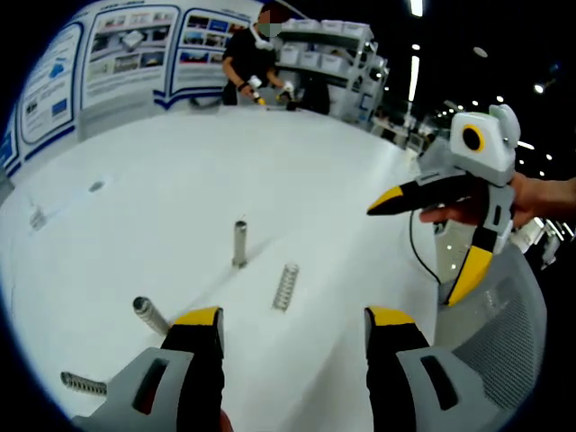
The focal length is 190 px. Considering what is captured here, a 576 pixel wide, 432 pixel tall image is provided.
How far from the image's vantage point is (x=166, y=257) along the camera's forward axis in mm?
182

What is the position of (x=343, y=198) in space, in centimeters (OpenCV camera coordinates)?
(10.4, -4.3, 36.8)

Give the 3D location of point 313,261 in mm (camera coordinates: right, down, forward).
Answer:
(28, 51, 231)

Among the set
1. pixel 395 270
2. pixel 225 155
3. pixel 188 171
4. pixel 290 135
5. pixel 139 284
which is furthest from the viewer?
pixel 290 135

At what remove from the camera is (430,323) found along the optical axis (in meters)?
0.179

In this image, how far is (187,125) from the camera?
0.569 m

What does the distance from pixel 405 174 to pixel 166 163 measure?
31.80 inches

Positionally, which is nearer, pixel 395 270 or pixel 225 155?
pixel 395 270

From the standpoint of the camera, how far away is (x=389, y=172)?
60.7 cm

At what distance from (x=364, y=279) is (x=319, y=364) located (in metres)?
0.124

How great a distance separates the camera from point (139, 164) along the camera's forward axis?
31.5 centimetres

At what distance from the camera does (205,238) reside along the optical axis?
21.9 centimetres

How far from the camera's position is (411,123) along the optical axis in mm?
4275

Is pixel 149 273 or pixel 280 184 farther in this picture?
pixel 280 184

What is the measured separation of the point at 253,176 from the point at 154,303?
28.1 cm

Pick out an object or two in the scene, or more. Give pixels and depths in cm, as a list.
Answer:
- spring (285,286): 19.3 cm
- sprung pin (149,315): 9.5 cm

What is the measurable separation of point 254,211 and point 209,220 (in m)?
0.068

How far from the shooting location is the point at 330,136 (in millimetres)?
804
